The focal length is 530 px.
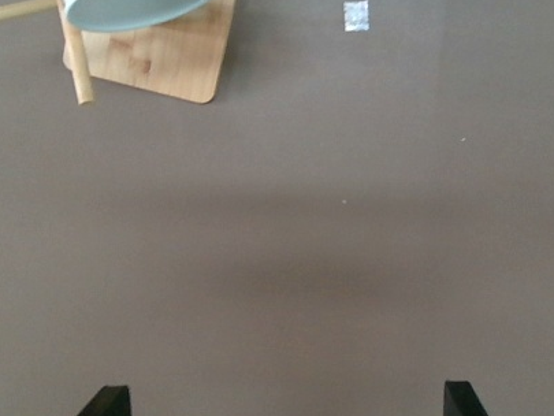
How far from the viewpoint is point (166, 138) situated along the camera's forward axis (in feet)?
1.93

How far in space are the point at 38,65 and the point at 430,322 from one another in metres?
0.52

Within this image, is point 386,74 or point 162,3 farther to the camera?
point 386,74

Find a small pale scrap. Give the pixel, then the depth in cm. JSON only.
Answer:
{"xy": [356, 15], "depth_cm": 54.3}

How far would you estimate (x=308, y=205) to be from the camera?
591mm

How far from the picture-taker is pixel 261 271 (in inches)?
24.12

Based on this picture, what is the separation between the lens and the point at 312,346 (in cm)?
62.8

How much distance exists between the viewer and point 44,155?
0.60 meters

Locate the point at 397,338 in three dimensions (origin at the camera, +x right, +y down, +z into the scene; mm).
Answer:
(142, 153, 617)

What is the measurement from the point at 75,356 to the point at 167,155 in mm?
270

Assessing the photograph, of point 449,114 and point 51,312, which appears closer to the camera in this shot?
point 449,114

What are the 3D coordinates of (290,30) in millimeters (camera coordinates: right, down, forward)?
(15, -186, 552)

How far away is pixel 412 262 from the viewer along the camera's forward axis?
595 millimetres

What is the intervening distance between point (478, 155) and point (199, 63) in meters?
0.32

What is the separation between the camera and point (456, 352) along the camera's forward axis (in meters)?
0.61

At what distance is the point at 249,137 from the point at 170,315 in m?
0.23

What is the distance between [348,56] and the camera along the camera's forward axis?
0.55m

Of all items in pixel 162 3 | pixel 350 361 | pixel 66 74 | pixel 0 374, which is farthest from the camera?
pixel 0 374
